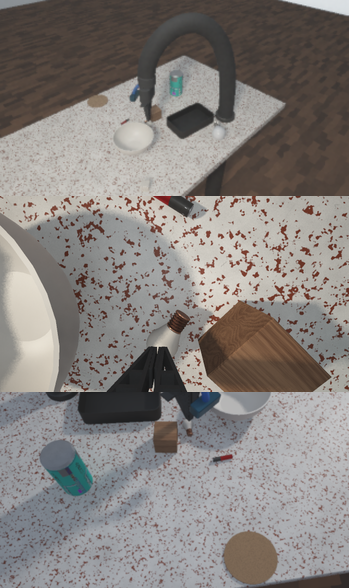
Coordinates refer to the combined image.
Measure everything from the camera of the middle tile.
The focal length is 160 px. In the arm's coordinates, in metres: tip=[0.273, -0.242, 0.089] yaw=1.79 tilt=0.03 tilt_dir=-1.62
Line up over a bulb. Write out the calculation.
Bulb: at (169, 333)
Spot straight below the gripper: (160, 345)
Error right in the picture ≈ 0.006 m
Error up in the picture ≈ 0.008 m
Picture right, in the arm's axes = (cos(yaw), sin(yaw)) = (cos(1.79), sin(1.79)) = (-0.217, 0.976)
Picture up, in the arm's axes = (-sin(yaw), cos(yaw)) = (-0.976, -0.217)
Move = error right · picture right + error up · picture up = 0.006 · (-0.217, 0.976) + 0.008 · (-0.976, -0.217) = (-0.009, 0.004) m
Target = tip + move = (0.273, -0.242) + (-0.009, 0.004) = (0.264, -0.238) m
Length of the move = √((-0.009)² + 0.004²) = 0.010 m
Lined up already (within 0.02 m)? 0.010 < 0.02, so yes
